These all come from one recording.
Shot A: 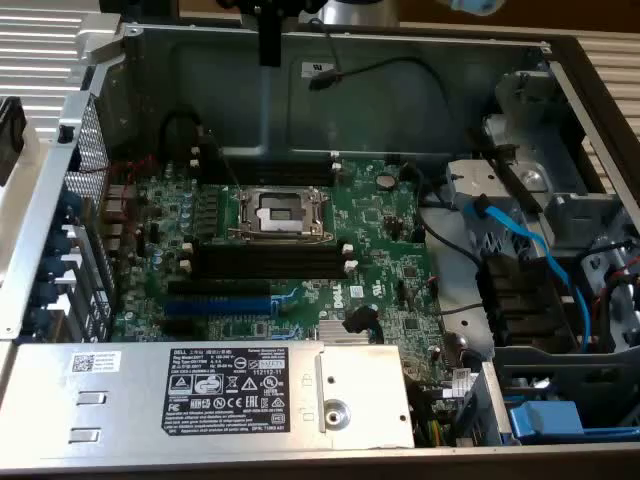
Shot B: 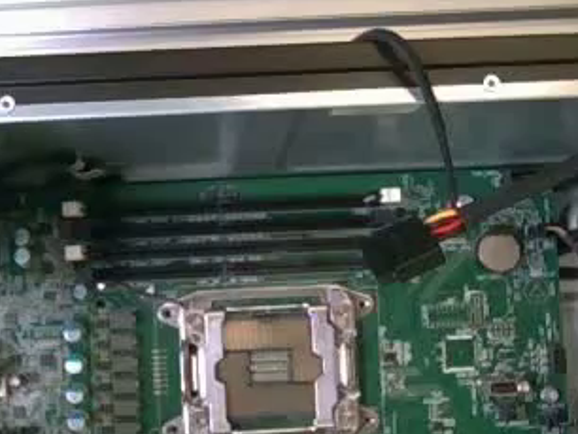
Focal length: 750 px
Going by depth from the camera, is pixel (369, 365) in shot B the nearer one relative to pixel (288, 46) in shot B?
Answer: nope
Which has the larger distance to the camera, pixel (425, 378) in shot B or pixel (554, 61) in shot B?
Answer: pixel (425, 378) in shot B
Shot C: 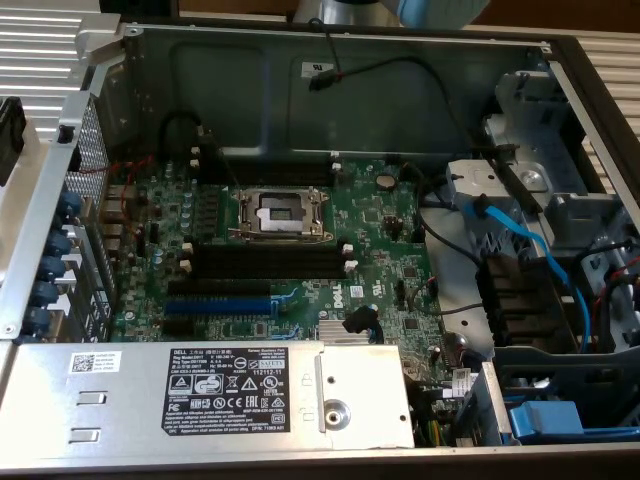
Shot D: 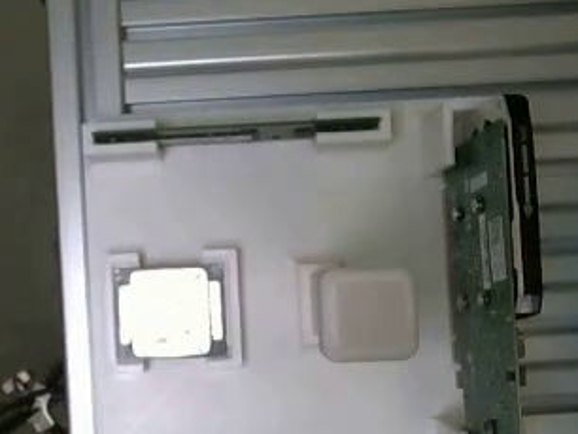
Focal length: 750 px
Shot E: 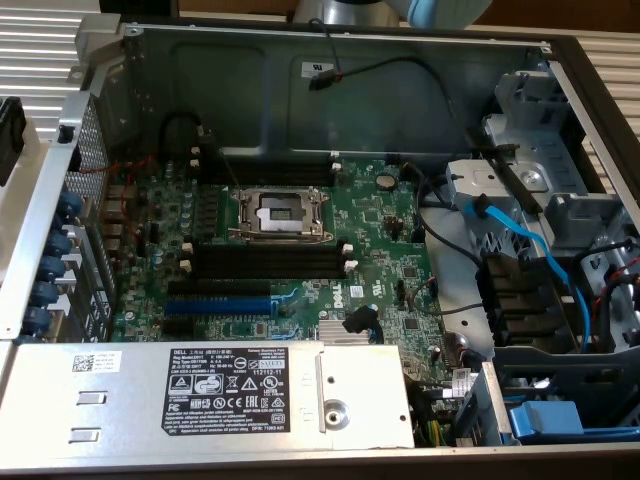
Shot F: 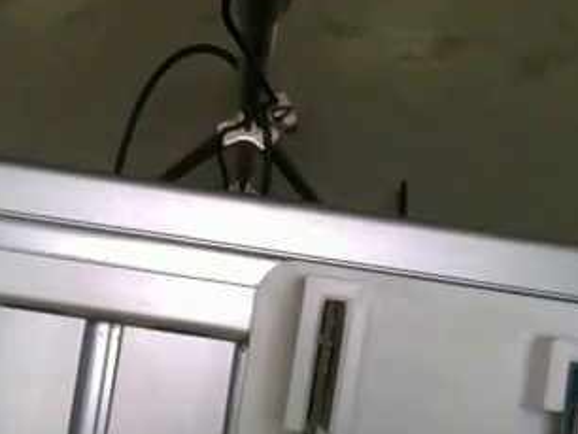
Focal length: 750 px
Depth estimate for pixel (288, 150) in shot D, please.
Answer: 38 centimeters
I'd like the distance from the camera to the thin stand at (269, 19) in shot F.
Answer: 43 centimeters
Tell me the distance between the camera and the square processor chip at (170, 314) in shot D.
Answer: 35 centimeters
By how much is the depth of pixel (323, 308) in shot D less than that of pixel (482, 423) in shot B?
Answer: 13 centimeters
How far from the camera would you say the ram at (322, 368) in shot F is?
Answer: 17 centimeters
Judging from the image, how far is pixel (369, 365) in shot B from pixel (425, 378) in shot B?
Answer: 3 centimeters
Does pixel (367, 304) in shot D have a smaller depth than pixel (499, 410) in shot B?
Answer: yep
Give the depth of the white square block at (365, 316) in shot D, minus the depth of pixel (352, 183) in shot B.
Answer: -14 centimeters
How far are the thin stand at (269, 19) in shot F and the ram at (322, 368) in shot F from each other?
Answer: 30 centimeters
